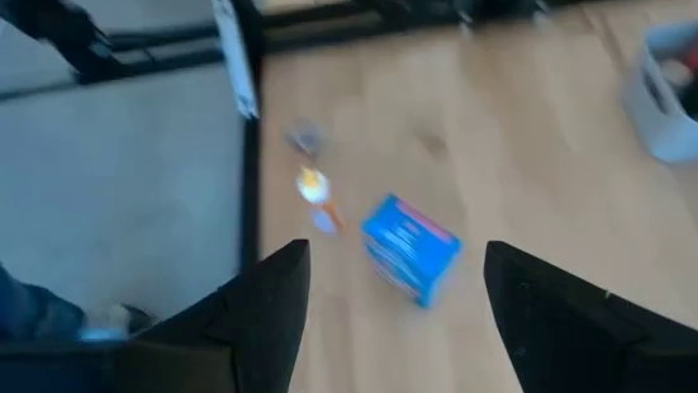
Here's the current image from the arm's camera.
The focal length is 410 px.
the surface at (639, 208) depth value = 0.437 meters
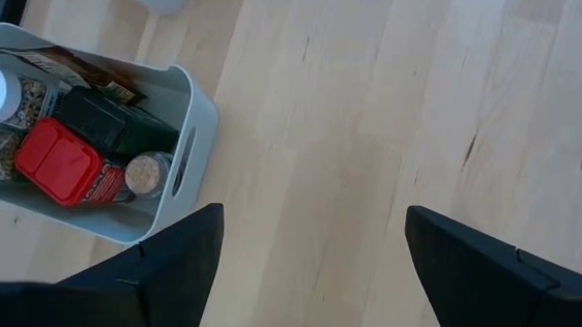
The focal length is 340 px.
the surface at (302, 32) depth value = 0.318 meters
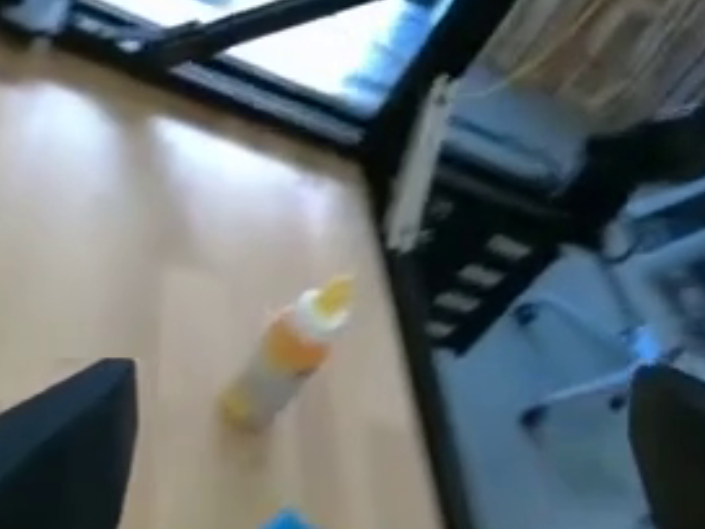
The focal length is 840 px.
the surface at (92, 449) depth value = 0.088 meters
